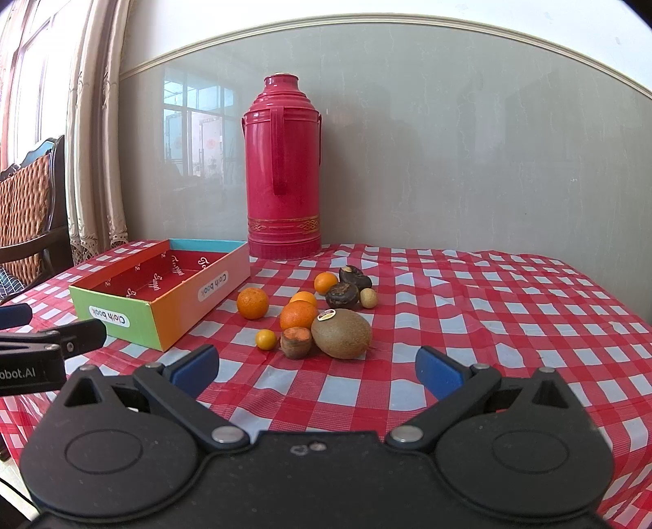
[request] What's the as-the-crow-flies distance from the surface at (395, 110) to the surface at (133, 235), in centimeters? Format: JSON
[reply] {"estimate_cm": 79.9}
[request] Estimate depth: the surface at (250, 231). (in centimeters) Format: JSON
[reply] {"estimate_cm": 56.6}
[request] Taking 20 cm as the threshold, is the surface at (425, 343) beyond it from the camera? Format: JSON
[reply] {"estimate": true}
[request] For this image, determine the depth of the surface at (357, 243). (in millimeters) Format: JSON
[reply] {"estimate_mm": 666}
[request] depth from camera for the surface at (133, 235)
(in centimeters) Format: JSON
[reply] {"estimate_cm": 79.9}
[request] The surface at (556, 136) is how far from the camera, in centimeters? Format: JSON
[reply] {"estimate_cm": 47.6}
